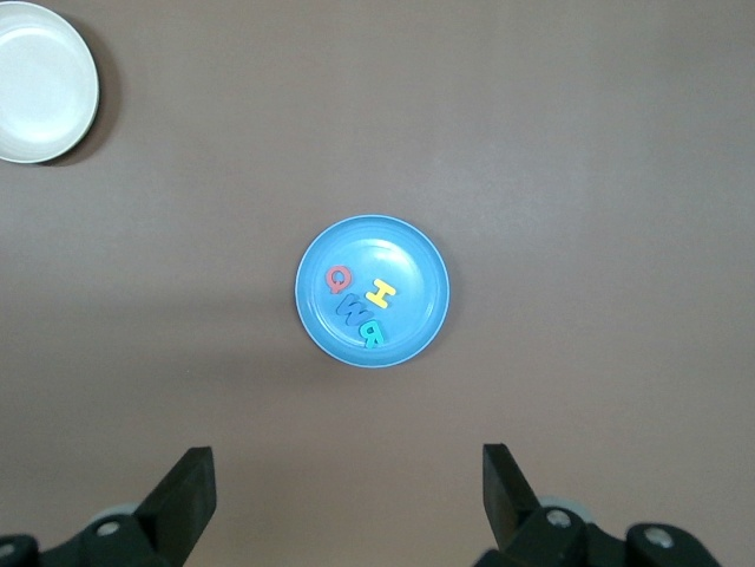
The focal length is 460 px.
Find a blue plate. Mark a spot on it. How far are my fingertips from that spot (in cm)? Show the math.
Where the fingertips would meet: at (350, 451), depth ≈ 16.4 cm
Blue plate: at (373, 292), depth ≈ 60.4 cm
Ahead = object depth - fingertip depth = 60.4 - 16.4 = 44.0 cm
Right of the fingertips ≈ 0.2 cm
Down from the fingertips ≈ -5.1 cm
Straight-line distance = sqrt(ahead^2 + right^2 + down^2) = sqrt(44.0^2 + 0.2^2 + (-5.1)^2) = 44.3 cm
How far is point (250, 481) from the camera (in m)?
0.644
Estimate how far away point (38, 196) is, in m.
0.618
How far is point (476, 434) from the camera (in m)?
0.624
